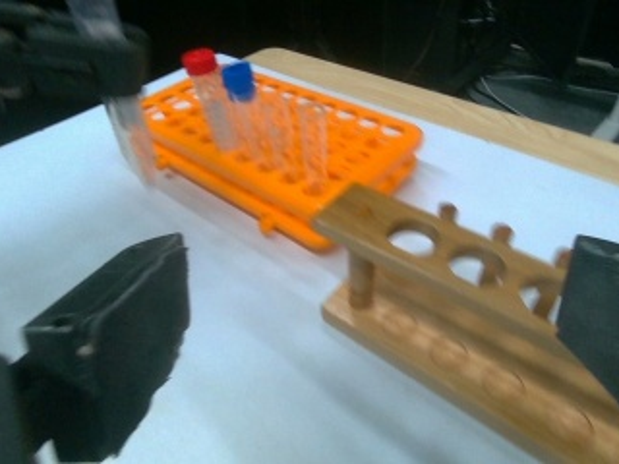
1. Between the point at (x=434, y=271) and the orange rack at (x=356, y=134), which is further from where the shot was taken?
The orange rack at (x=356, y=134).
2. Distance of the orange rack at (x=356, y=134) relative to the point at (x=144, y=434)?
241 mm.
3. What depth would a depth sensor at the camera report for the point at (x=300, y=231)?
287 mm.
